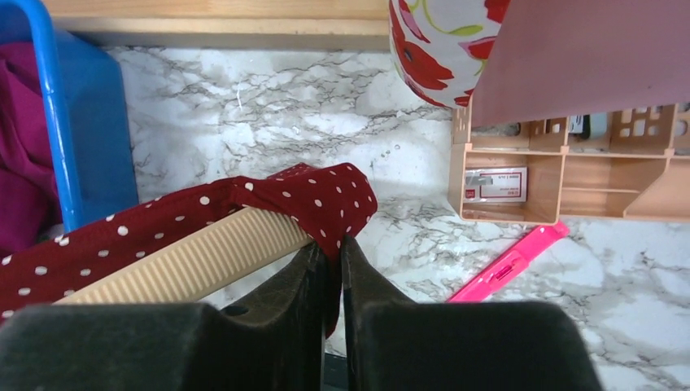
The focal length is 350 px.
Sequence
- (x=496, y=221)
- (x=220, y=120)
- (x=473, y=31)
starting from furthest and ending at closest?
(x=220, y=120)
(x=496, y=221)
(x=473, y=31)

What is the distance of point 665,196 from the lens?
13.39 inches

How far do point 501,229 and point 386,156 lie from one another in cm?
15.6

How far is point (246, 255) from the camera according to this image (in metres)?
0.112

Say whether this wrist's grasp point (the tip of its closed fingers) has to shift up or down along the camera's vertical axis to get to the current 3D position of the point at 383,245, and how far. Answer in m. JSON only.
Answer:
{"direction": "down", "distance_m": 0.039}

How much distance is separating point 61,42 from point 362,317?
44.9 cm

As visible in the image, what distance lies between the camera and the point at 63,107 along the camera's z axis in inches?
13.02

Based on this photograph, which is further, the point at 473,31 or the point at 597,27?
the point at 597,27

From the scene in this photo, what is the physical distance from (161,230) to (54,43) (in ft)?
1.101

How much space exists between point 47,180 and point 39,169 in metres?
0.014

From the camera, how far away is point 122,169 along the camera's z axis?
1.408ft

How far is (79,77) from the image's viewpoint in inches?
14.26

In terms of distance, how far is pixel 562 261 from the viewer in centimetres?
39.8

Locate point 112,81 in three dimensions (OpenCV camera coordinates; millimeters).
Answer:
(-284, -141, 423)

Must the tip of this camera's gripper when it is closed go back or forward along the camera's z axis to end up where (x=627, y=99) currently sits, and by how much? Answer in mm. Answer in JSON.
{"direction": "forward", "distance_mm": 45}

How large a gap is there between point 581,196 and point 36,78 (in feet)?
1.937

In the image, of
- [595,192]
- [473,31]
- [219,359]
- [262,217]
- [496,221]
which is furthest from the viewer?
[595,192]

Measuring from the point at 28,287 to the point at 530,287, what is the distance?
440 mm

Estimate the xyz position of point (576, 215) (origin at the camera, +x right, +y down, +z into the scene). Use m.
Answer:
(0.233, 0.018, 0.355)

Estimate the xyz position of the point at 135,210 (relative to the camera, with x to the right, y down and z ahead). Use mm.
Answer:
(-68, 4, 112)

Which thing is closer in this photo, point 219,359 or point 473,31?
point 219,359

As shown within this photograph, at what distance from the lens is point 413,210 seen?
0.415 m

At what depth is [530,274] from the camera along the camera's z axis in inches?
15.93

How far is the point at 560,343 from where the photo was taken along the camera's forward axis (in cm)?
3.2

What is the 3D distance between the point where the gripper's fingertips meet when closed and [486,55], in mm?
110

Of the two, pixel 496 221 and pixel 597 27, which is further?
pixel 496 221

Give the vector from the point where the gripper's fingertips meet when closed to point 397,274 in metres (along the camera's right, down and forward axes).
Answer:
(0.067, 0.074, 0.279)
